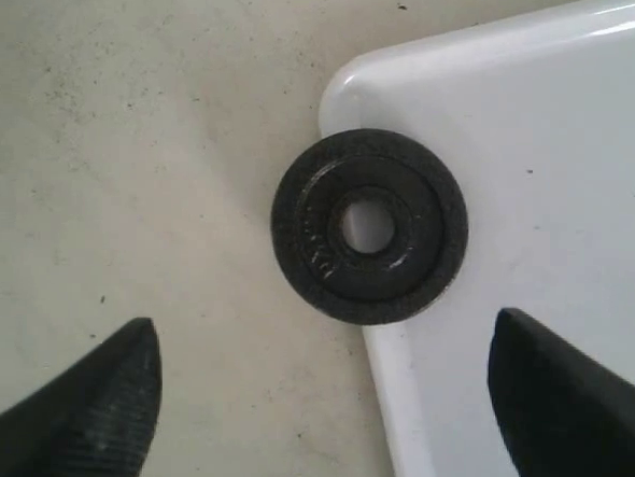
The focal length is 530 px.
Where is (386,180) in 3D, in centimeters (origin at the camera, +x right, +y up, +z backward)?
(3.2, 2.7, -24.1)

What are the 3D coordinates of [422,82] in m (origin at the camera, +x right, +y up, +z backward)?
(0.050, 0.074, -0.249)

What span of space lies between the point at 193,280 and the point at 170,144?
0.238ft

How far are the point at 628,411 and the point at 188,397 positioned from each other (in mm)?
257

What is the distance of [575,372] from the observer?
8.9 cm

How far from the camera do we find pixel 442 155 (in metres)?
0.25

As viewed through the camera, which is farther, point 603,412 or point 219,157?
point 219,157

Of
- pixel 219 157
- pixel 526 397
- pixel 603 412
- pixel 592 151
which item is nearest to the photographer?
pixel 603 412

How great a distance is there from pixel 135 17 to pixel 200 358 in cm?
18.1

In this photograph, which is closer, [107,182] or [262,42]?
[262,42]

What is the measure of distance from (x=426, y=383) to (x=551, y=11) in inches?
7.29

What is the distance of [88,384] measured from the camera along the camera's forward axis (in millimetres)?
92

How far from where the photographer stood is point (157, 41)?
268mm

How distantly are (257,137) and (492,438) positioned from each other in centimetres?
19.2

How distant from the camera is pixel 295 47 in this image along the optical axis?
0.845ft

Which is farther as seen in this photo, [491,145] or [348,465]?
[348,465]

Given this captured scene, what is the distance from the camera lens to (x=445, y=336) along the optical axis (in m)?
0.27

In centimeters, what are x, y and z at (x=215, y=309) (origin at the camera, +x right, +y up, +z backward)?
(-5.4, -3.8, -28.7)

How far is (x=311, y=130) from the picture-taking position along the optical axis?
0.864 feet

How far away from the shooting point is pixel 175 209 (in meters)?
0.28

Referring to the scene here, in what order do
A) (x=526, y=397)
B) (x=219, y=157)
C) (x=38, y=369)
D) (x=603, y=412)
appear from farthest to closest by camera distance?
(x=38, y=369) > (x=219, y=157) > (x=526, y=397) > (x=603, y=412)

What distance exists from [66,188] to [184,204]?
6.7 cm

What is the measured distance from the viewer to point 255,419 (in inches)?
11.55
